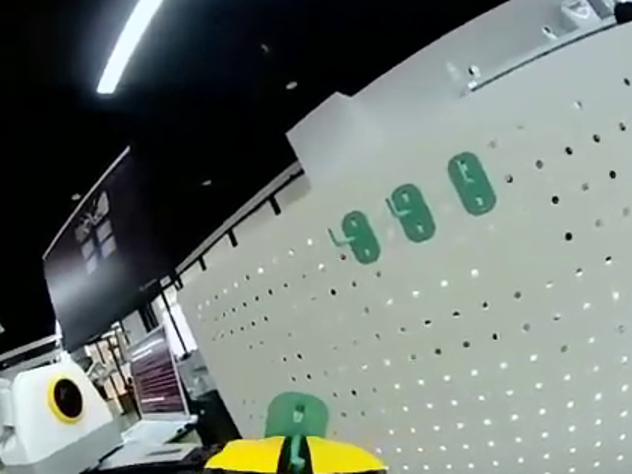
How much distance separates the camera from the green hook plate near (x=296, y=418)?

11 cm

Range to the spot at (x=243, y=456)?

8 cm

the spot at (x=131, y=452) further from lens than the spot at (x=411, y=417)

no

